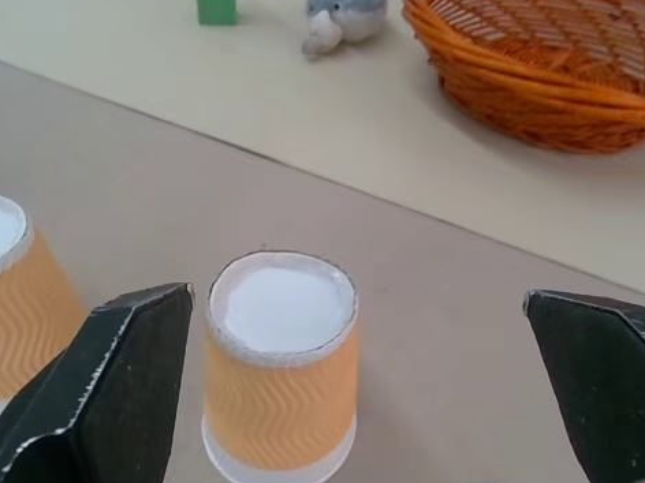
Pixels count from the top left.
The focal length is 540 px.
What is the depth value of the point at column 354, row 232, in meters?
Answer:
0.350 meters.
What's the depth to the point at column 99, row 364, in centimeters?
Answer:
6.4 centimeters.
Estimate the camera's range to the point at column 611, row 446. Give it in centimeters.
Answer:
7.5 centimeters.
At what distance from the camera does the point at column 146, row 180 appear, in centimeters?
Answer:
37.4 centimeters.
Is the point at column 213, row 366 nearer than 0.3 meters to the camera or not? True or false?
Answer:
True.
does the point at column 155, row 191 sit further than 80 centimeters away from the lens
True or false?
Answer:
False.
